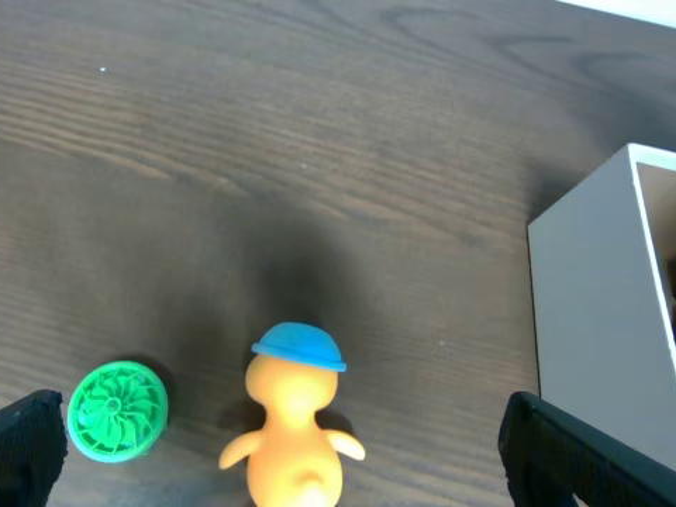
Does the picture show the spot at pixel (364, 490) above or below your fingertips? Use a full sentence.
The spot at pixel (364, 490) appears below the fingertips in the picture.

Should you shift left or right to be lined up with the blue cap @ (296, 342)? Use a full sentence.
For alignment with the blue cap @ (296, 342), the direction of travel is right.

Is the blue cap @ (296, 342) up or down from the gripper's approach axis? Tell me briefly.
Shift down.

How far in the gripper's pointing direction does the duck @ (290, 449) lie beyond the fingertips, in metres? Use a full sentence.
In the gripper's forward direction, the gap from the tips to the duck @ (290, 449) measures 0.091 metres.

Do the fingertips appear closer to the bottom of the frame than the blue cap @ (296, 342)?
Yes.

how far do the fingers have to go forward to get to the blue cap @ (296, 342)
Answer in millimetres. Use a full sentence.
Projected onto the approach axis, the distance from the fingertips to the blue cap @ (296, 342) comes to 133 millimetres.

